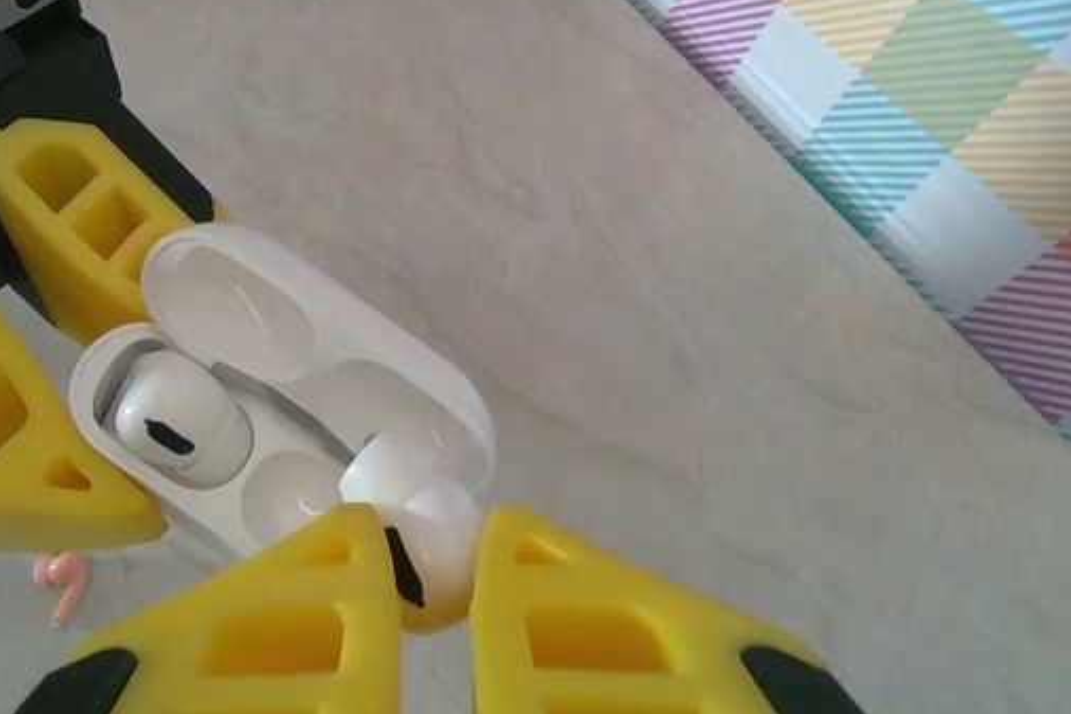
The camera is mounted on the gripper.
Question: Should the photographer's focus distance for the pink earbud at (x=66, y=566) be set farther or nearer compared with that for the white earbud at (x=174, y=414)?
Answer: farther

Question: Is it correct to say that the pink earbud at (x=66, y=566) sits farther from the camera than the white earbud at (x=174, y=414)?
Answer: yes

Question: Suppose a haze effect is added that grows stronger toward the top of the picture; which of the pink earbud at (x=66, y=566) or the white earbud at (x=174, y=414) looks hazier?
Answer: the white earbud

Question: After turning this image 90 degrees to the right, is the pink earbud at (x=66, y=566) in the top or bottom half?
Answer: top

